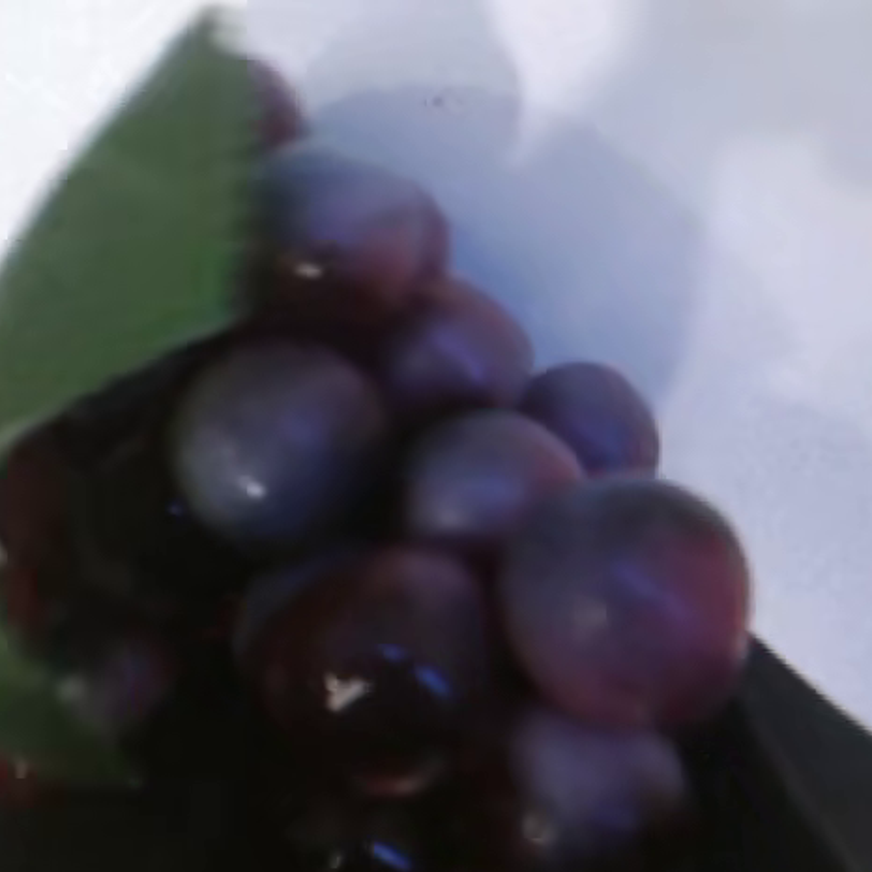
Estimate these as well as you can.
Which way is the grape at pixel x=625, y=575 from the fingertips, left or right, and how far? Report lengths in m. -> 0.011 to the right
